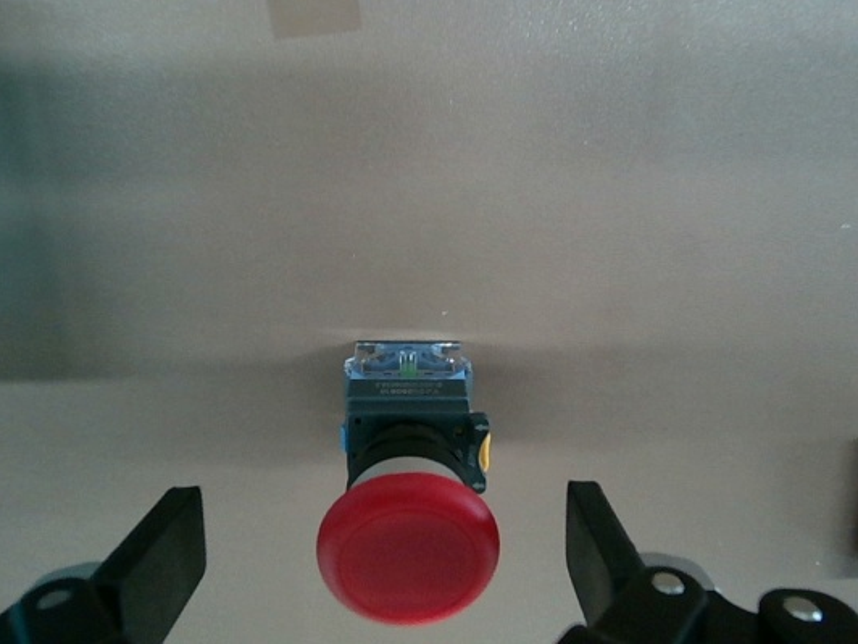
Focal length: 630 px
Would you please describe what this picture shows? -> A push-button switch with a round red top and a dark body lies on a plain greyish surface, between the black fingers of a gripper.
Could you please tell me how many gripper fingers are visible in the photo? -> There are two gripper fingers visible.
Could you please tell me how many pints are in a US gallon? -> Eight pints
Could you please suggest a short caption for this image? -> Red push button within reach
